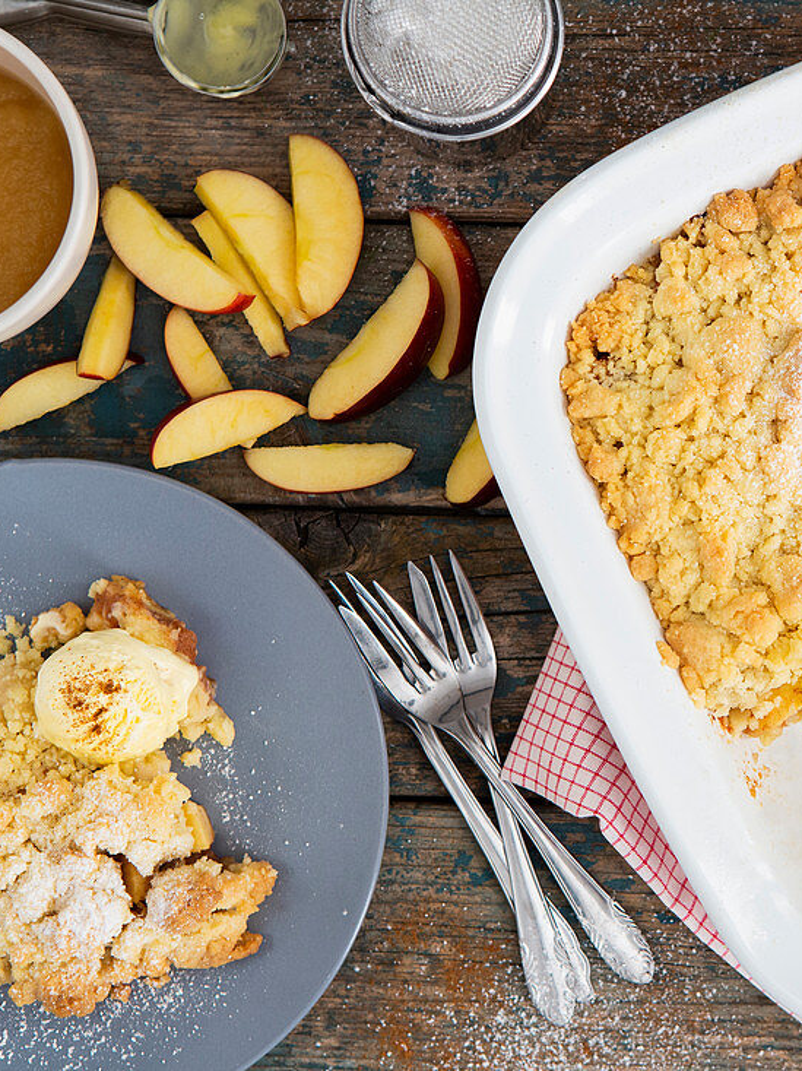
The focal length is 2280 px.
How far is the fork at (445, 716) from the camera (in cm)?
88.4
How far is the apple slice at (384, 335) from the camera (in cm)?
86.8
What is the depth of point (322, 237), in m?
0.87
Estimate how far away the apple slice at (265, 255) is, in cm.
87.3
